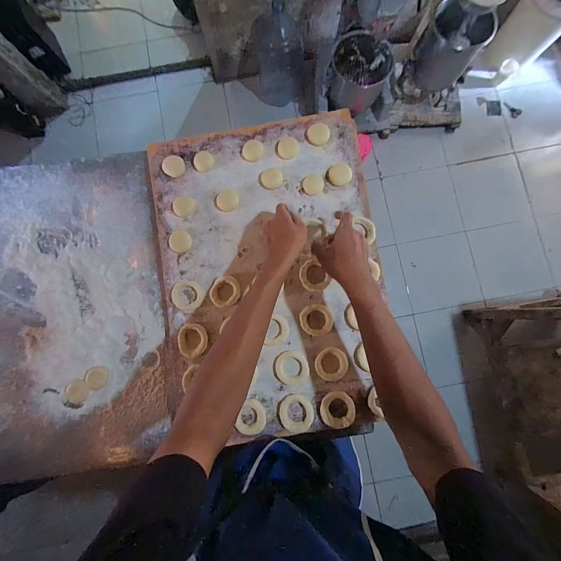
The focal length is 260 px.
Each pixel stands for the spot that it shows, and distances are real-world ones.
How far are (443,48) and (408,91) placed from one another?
211mm

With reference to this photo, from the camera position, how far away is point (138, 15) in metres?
1.63

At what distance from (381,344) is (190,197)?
1.436 ft

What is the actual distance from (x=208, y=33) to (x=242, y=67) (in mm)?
219

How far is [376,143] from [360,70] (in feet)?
1.21

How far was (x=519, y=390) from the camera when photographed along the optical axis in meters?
1.19

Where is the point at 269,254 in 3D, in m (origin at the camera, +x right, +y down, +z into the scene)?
(-0.018, -0.041, 0.404)

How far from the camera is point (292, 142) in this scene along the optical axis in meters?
0.52

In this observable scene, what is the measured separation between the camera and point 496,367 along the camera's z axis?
4.146ft

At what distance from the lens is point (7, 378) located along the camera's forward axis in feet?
1.71

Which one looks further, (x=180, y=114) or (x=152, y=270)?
(x=180, y=114)

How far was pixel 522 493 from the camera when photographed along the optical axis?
48.46 inches

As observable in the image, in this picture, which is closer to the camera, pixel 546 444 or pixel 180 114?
pixel 546 444

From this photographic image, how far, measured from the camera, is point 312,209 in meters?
0.51

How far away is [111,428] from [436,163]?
1861mm

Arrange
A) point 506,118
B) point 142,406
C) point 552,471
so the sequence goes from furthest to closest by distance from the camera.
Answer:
point 506,118 > point 552,471 > point 142,406

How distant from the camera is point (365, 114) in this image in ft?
4.69

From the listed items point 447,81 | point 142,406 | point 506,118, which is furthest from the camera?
point 506,118

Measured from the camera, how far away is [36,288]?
52.9 cm

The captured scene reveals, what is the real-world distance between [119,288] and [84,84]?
1814mm

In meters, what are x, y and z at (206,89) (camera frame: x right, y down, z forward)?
(-0.467, -1.203, 1.605)

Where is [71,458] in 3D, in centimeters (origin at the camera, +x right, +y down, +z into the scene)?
(-41.6, 35.3, 50.7)

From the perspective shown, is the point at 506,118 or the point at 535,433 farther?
the point at 506,118
